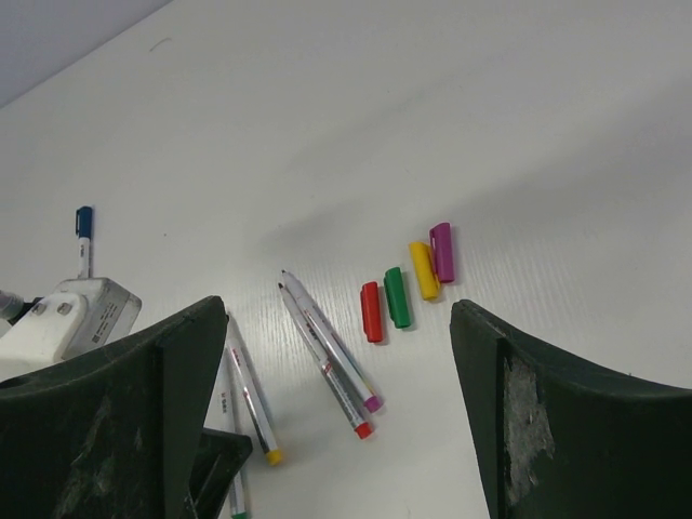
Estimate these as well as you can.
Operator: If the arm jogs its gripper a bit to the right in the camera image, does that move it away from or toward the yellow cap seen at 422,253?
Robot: toward
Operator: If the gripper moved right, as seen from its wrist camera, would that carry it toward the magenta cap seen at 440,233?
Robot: yes
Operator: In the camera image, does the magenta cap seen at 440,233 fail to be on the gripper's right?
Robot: no
